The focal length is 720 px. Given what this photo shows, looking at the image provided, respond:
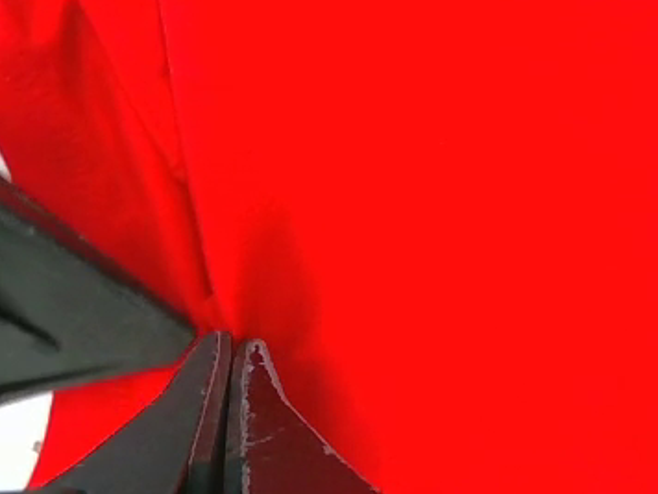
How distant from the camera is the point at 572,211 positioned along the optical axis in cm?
17.0

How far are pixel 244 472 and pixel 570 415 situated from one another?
11.2cm

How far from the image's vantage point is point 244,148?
16.5cm

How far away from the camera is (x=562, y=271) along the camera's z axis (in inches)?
6.71

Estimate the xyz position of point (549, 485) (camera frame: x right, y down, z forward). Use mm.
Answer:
(50, 55, 170)

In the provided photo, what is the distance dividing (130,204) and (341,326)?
7.0 cm

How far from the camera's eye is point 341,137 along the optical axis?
16.9 centimetres

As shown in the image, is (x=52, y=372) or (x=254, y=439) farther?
(x=52, y=372)

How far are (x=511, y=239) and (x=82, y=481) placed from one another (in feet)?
0.396

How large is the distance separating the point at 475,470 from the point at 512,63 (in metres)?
0.094

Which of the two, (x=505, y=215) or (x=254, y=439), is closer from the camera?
(x=254, y=439)

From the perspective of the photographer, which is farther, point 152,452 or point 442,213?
point 442,213

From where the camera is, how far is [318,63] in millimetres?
169

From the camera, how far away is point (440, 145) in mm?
170

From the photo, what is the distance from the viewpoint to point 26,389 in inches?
6.62

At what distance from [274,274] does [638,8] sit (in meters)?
0.103

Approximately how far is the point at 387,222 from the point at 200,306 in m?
0.056

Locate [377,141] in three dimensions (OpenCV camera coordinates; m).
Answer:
(0.011, -0.025, 0.170)

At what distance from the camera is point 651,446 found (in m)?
0.170

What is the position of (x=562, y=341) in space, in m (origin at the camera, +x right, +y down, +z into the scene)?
(0.054, 0.022, 0.170)

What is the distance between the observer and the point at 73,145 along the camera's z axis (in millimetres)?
197
